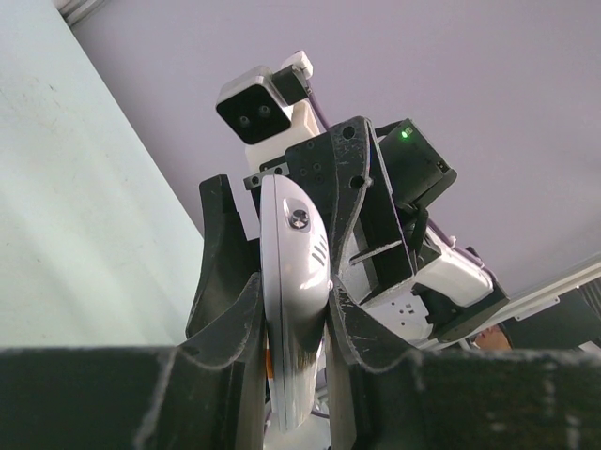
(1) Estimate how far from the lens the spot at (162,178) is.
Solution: 0.767 m
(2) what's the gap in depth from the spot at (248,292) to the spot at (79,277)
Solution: 0.321 m
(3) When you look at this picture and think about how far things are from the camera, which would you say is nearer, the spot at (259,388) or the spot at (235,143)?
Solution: the spot at (259,388)
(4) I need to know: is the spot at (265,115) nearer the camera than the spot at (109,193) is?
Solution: yes
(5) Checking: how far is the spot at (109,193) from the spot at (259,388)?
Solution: 0.570 m
